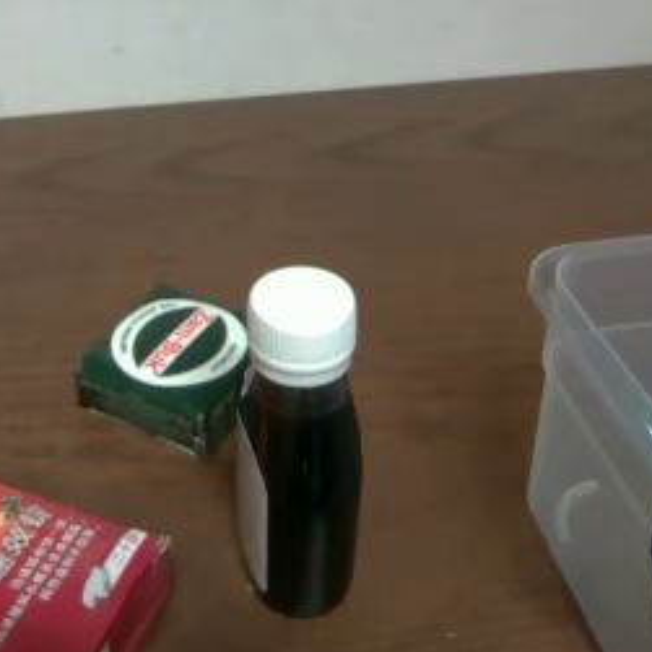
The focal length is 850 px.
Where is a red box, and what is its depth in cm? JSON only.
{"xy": [11, 593], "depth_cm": 24.0}
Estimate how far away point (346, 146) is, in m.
0.557
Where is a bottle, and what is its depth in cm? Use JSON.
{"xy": [300, 432], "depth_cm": 23.5}
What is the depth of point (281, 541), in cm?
25.2
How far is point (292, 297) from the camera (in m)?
0.229
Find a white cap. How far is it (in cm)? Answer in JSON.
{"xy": [300, 310], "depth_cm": 22.5}
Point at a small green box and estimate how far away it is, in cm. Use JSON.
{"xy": [162, 372], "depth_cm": 33.5}
